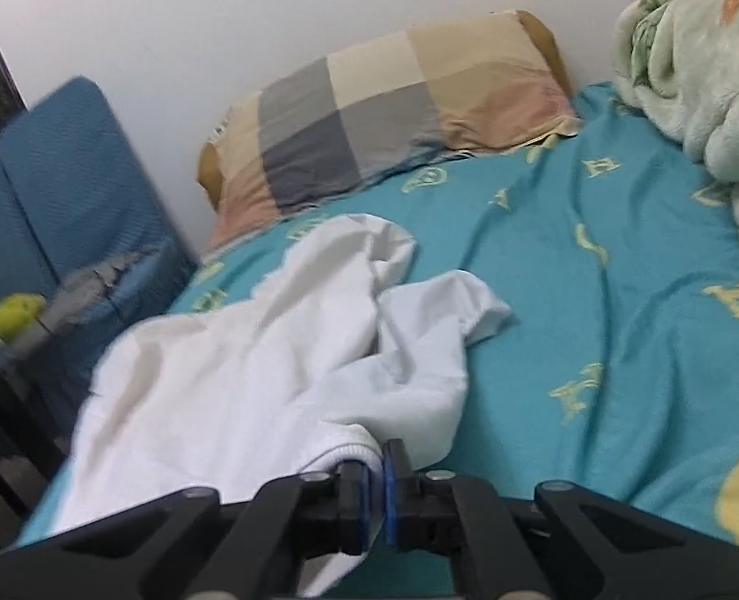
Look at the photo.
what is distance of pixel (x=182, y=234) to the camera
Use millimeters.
1383 mm.
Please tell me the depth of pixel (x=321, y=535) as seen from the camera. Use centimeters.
9.2 cm.
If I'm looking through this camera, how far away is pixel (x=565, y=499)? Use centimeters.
8.4 cm.
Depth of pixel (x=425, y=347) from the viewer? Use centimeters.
39.6 cm.
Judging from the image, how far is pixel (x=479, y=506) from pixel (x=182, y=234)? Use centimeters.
141.6 cm.
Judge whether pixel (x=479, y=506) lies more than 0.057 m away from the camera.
Yes.
